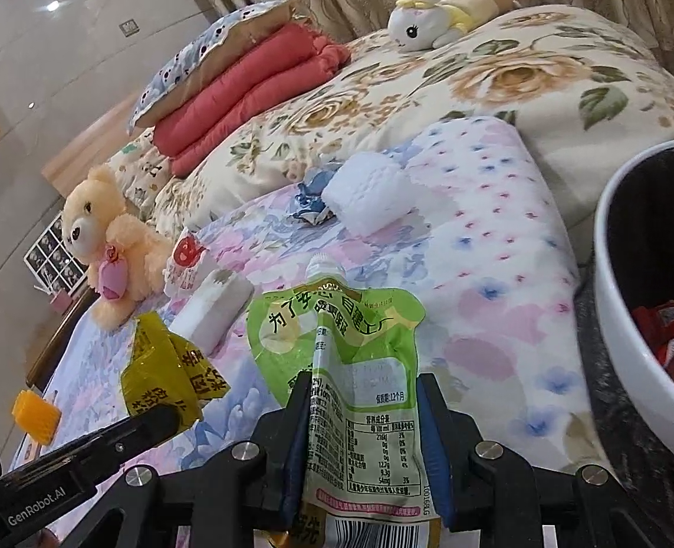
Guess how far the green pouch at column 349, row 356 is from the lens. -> 12.0 cm
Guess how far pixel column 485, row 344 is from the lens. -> 16.6 cm
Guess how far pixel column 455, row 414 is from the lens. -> 9.0 cm
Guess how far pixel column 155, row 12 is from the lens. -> 132.1 cm
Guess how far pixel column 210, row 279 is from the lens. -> 33.1 cm
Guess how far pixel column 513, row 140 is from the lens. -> 30.9 cm
